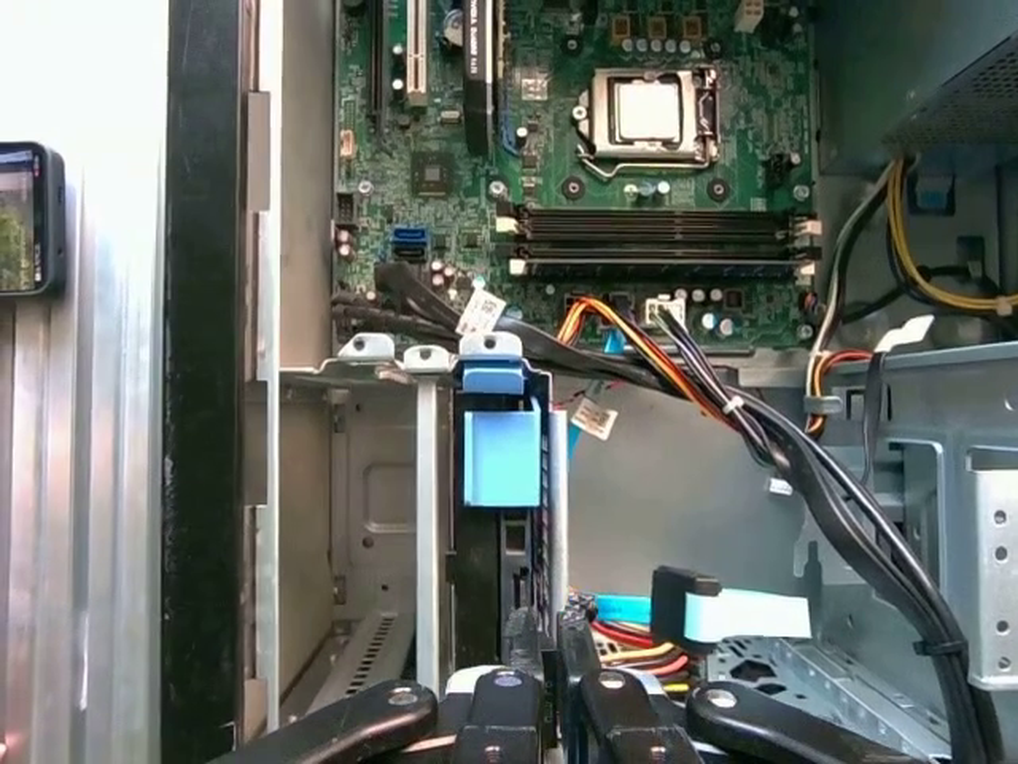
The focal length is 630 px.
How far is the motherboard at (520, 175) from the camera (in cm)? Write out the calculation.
Physical span: about 24.3 cm
Endpoints: (338, 175), (812, 175)
Apparent span = 812 - 338 = 474 px
Distance = focal length * physical span / apparent span = 630 * 24.3 / 474 = 32.3 cm
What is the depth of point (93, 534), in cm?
32.1
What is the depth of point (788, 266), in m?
0.30
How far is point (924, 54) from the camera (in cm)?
25.2
